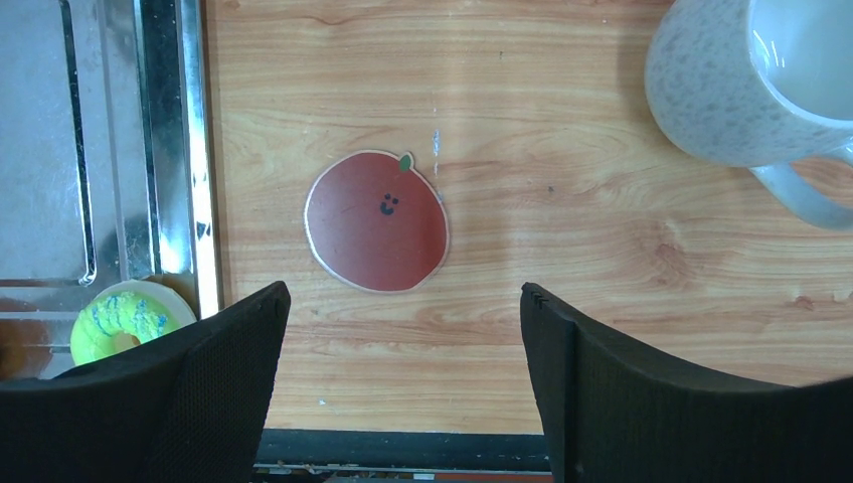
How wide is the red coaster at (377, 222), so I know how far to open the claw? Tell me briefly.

About 8.2 cm.

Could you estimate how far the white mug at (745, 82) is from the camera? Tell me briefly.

16.2 cm from the camera.

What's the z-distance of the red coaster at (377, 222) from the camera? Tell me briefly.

25.8 cm or so.

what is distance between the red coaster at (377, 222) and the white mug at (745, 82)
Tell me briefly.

Straight line: 18.4 cm.

